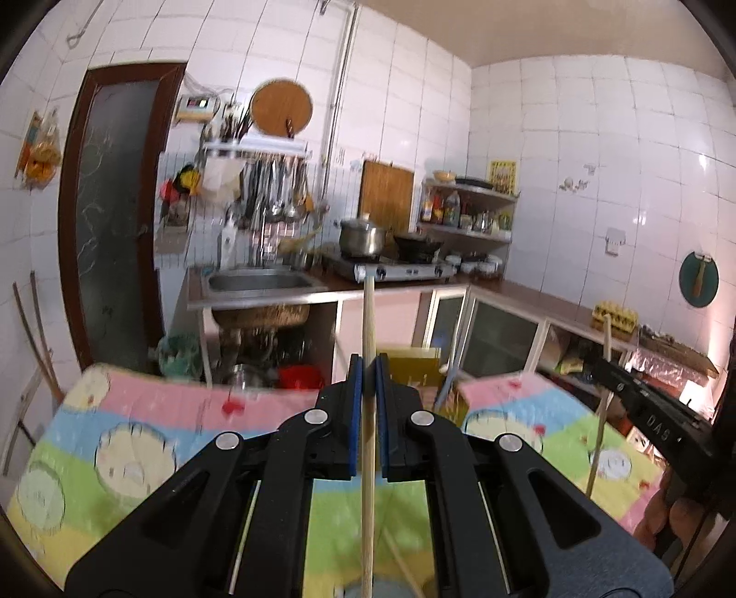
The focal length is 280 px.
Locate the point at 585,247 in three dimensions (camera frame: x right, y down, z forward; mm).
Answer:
(1482, -310, 1502)

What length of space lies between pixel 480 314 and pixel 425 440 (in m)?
1.73

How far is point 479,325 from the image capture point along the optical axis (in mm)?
1677

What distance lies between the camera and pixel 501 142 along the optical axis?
1.94 metres

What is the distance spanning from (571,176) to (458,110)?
1.14m

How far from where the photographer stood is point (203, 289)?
983mm

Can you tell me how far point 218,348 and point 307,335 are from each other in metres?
0.56

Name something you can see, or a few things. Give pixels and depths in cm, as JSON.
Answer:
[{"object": "wooden chopstick", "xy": [368, 322], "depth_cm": 14.1}, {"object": "yellow utensil basket", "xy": [414, 364], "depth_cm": 37.2}]

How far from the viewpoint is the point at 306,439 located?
0.07m

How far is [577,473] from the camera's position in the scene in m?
0.29

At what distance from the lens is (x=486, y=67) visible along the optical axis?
1849 mm

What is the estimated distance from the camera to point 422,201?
2052 millimetres

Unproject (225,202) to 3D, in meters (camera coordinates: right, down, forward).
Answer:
(-0.715, -0.452, 1.250)

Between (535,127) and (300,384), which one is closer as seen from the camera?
(300,384)

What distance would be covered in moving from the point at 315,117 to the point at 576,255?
191.3 centimetres

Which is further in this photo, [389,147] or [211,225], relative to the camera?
[389,147]

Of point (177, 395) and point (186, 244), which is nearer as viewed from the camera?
point (177, 395)

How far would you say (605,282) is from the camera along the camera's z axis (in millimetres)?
1402
